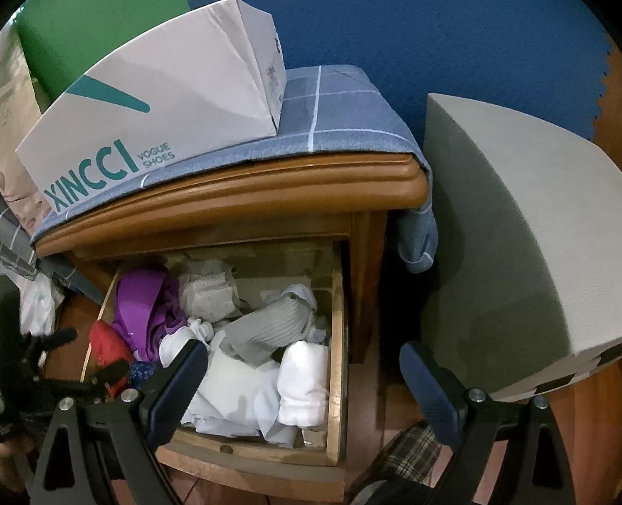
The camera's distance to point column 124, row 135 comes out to 147 mm.
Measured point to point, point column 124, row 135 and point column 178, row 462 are 256 mm apart.
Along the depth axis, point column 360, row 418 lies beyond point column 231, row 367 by 193 mm.
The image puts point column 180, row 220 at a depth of 158 mm.
